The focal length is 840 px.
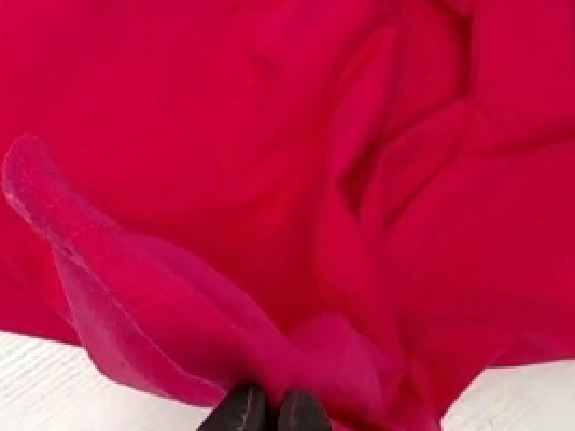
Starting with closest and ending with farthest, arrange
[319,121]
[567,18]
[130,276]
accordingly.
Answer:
[130,276], [567,18], [319,121]

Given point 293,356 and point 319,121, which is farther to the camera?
point 319,121

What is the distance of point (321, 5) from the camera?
15.05 inches

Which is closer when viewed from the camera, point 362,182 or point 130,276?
point 130,276

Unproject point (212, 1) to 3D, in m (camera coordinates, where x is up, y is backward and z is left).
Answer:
(0.092, -0.380, 0.033)

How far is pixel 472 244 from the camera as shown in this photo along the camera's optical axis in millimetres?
381

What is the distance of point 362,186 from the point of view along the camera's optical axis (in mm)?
373

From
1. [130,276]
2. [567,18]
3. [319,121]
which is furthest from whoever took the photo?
[319,121]

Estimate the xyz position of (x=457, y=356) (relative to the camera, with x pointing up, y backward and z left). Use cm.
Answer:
(-6.3, -36.7, -7.5)

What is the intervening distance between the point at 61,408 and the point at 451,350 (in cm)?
17.3

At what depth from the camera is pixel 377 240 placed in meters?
0.369

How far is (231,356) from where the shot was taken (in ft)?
0.474

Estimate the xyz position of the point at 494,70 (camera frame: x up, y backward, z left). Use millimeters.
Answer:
(60, -361, -87)

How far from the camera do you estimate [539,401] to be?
37.9 centimetres

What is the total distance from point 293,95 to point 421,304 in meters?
0.108

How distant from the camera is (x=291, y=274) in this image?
0.370 m

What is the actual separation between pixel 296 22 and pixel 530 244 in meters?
0.145

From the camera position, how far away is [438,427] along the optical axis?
0.363 m

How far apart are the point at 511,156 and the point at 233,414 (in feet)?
0.947

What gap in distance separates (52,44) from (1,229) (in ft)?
0.275

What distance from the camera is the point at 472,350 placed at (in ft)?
1.211

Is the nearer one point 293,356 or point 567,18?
point 293,356

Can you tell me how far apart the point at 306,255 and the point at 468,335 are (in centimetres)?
8.1
